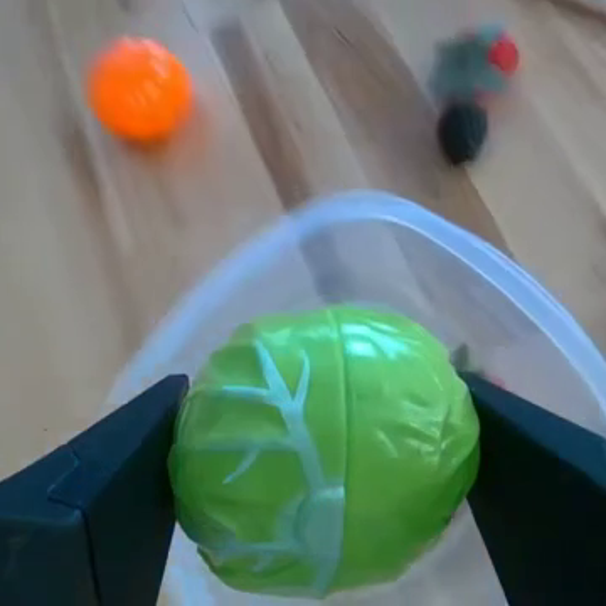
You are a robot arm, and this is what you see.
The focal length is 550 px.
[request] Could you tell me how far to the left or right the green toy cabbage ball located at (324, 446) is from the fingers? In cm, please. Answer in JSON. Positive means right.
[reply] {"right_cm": -0.4}
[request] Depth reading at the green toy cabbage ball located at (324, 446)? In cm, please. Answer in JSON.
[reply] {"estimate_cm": 7.7}
